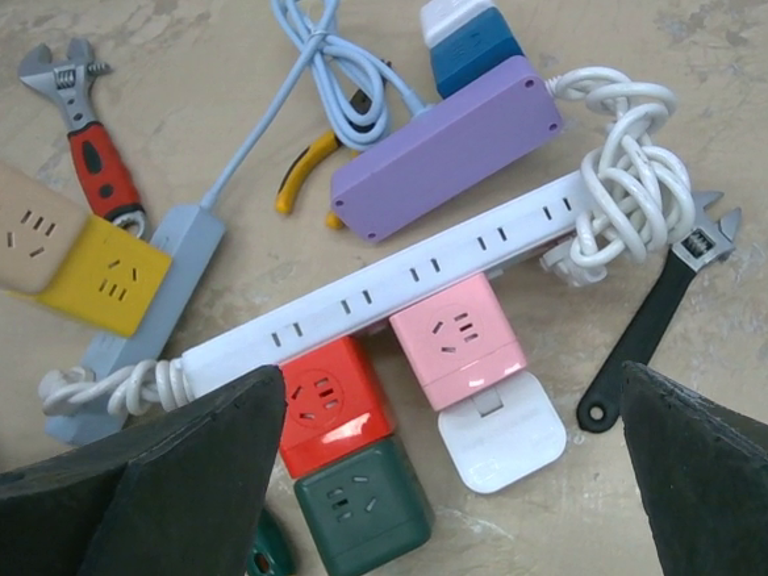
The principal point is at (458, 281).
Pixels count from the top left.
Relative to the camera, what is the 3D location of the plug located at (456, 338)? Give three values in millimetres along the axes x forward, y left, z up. 315, 0, -32
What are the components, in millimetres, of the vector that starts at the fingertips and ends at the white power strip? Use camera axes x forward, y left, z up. 175, -15, 46
